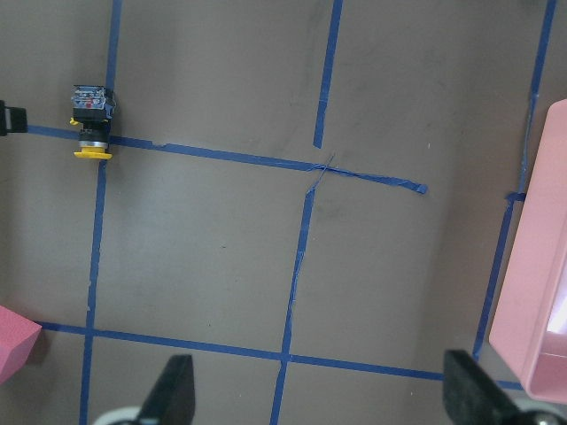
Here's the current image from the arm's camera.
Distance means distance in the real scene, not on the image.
Can you measure point column 166, row 401 to point column 351, row 331?
41.6 cm
farther from camera: point column 166, row 401 or point column 284, row 301?
point column 284, row 301
Find the real distance, not the image one, between point column 121, row 216 and point column 284, row 301.
21.8 cm
Where along the depth axis is point column 121, row 216, counting from the camera?
48.5 cm
Compute the depth of point column 351, row 331 in camera coordinates.
50.4 cm
Checking: how far is point column 147, row 150 from point column 479, row 226?
39.8 cm
